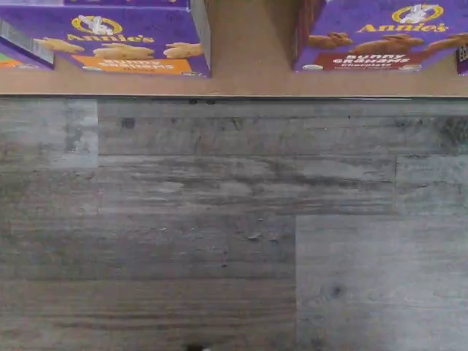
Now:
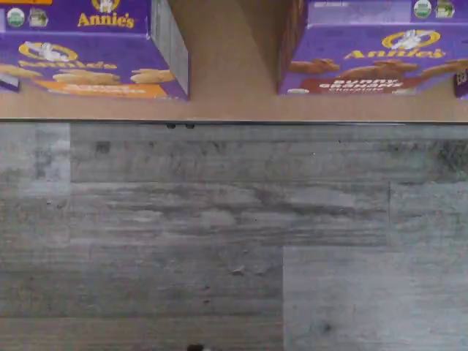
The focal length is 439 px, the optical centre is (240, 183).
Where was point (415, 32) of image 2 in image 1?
[421, 6]
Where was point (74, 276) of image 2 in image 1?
[103, 242]
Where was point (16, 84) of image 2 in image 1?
[52, 61]
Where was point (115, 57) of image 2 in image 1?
[154, 30]
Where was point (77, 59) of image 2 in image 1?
[121, 32]
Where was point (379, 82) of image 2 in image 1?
[387, 57]
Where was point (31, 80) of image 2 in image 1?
[71, 55]
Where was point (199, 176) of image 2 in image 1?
[218, 150]
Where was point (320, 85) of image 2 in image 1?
[334, 61]
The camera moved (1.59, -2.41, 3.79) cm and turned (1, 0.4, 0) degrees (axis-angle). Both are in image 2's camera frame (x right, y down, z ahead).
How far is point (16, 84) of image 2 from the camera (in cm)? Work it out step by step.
In image 1: (52, 61)
Lens distortion: small
Without the rotation = (52, 61) rotated by (-1, -0.4, 0) degrees = (49, 69)
Parallax in x = 49 - 16 = 33 px
Pixels from centre = 49 - 240 = -191 px
Depth = (focal length · move right - pixels from centre · move ahead) / parallax = (439 · 1.59 - (-191) · 3.79) / 33 = (698.01 - (-723.89)) / 33 = 1421.9 / 33 = 43.1 cm
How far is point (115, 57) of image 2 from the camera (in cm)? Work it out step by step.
In image 1: (154, 30)
Lens distortion: small
Without the rotation = (154, 30) rotated by (-1, -0.4, 0) degrees = (151, 38)
Parallax in x = 151 - 115 = 36 px
Pixels from centre = 151 - 240 = -89 px
Depth = (focal length · move right - pixels from centre · move ahead) / parallax = (439 · 1.59 - (-89) · 3.79) / 36 = (698.01 - (-337.31)) / 36 = 1035.32 / 36 = 28.8 cm
